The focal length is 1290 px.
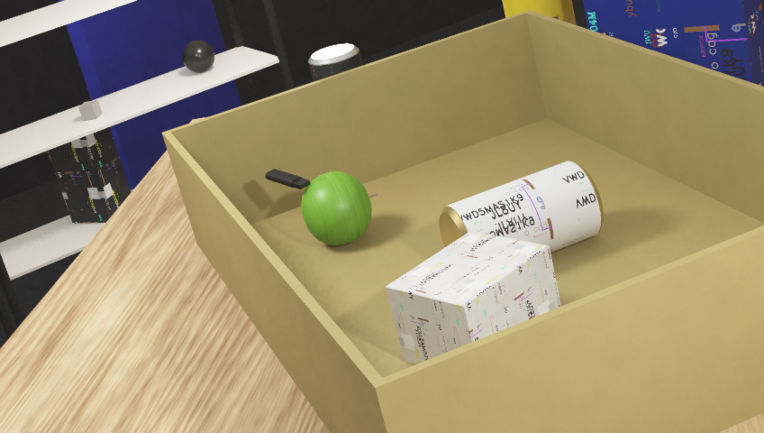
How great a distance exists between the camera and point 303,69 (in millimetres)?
4913

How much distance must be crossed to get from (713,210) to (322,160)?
15.96 inches

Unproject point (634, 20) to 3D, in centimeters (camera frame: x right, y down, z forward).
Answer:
(25.4, -19.7, 129.4)

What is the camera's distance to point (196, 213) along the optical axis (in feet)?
3.915

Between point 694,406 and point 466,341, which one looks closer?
point 694,406

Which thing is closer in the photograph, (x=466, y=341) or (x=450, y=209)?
(x=466, y=341)

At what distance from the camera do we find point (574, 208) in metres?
1.039

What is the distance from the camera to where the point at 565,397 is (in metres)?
0.746

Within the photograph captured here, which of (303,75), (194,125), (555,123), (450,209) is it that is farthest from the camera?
(303,75)

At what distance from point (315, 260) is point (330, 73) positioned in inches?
8.64

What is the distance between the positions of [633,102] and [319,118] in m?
0.311

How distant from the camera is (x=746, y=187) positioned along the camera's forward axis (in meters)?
1.038

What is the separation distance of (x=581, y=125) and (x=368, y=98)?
216 mm

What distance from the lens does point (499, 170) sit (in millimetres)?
1264

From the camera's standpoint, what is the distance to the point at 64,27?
4421 mm

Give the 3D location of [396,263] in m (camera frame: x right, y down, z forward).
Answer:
(0.013, 0.041, 1.122)

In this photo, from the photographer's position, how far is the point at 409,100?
4.291ft

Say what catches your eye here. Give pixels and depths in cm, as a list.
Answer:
- USB stick (286,179): 117.7 cm
- box (470,293): 89.4 cm
